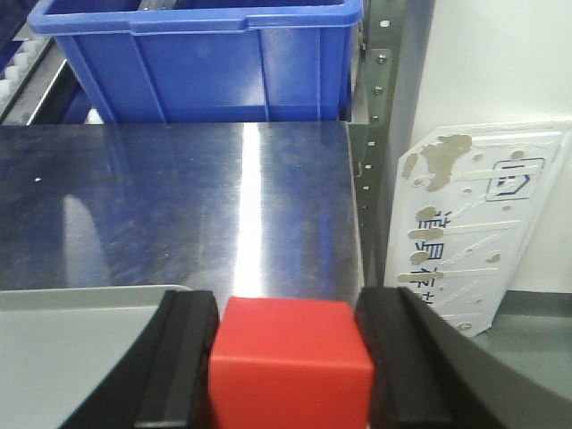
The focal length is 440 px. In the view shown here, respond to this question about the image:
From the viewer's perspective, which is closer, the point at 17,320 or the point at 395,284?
the point at 17,320

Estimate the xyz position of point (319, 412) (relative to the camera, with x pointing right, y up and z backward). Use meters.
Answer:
(0.007, -0.043, -0.090)

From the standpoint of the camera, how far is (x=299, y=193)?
0.465m

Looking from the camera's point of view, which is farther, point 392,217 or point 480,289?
point 480,289

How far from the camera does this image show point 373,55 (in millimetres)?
647

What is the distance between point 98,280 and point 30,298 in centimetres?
5.3

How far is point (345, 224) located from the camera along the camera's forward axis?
428mm

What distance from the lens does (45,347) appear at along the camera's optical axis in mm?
344

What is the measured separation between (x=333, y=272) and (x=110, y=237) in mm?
219

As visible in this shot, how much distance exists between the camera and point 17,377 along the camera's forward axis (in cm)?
32.8

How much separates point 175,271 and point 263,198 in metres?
0.119

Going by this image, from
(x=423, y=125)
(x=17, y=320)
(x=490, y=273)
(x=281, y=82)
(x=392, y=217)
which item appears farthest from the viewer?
(x=490, y=273)

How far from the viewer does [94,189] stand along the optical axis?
48.6 cm

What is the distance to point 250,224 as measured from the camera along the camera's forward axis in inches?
17.14

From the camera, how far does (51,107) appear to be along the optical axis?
0.649 m

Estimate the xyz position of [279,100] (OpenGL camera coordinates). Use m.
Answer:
(-0.008, 0.124, -0.553)

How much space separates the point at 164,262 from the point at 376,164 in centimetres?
47.9

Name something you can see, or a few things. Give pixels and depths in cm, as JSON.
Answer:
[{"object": "red block", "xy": [290, 362], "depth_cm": 8.8}, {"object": "grey tray", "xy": [81, 358], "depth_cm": 33.5}]
